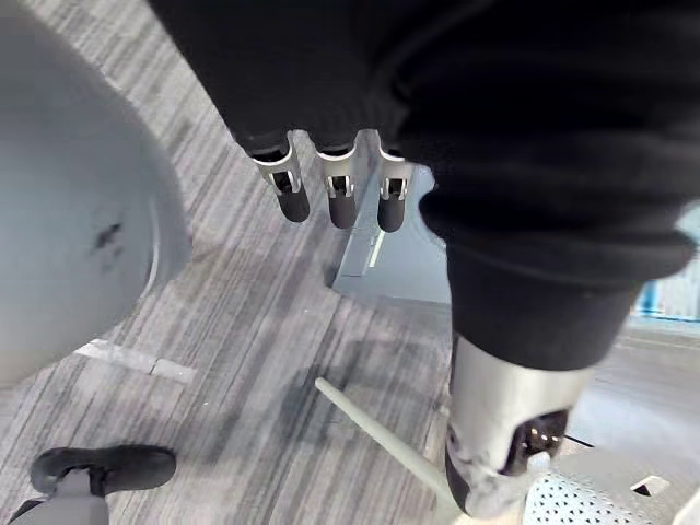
Operator: closer to camera: point (x=375, y=258) or point (x=290, y=181)?
Robot: Point (x=290, y=181).
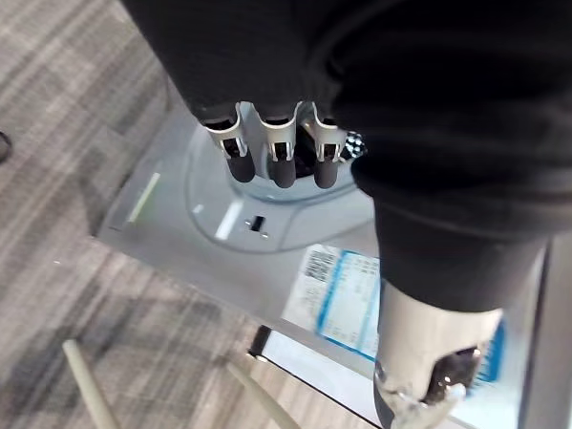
Operator: closer to camera: point (x=242, y=97) or point (x=0, y=291)?
Robot: Point (x=242, y=97).
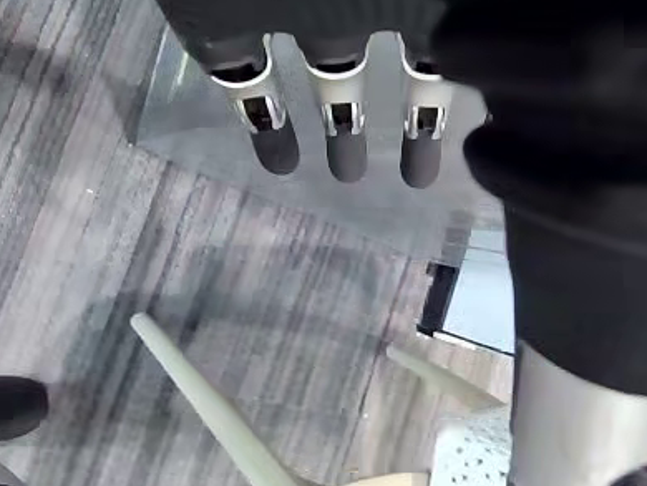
Operator: closer to camera: point (x=395, y=340) or point (x=135, y=168)?
Robot: Point (x=135, y=168).
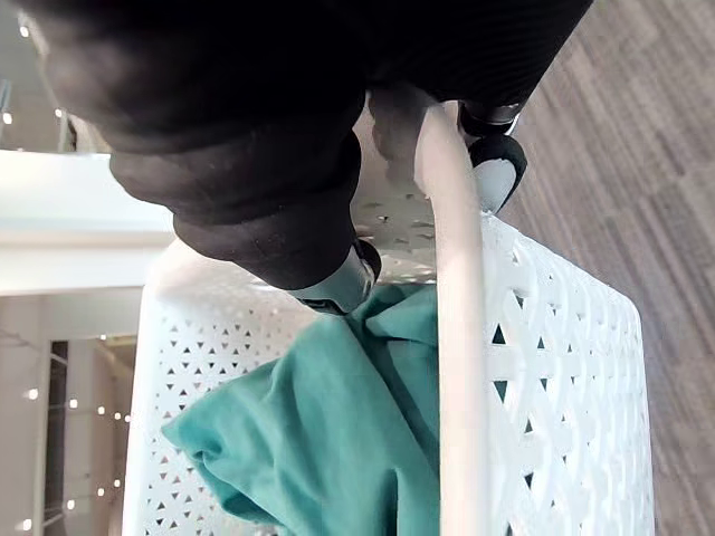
Operator: closer to camera: point (x=618, y=373) or point (x=574, y=342)?
Robot: Point (x=574, y=342).
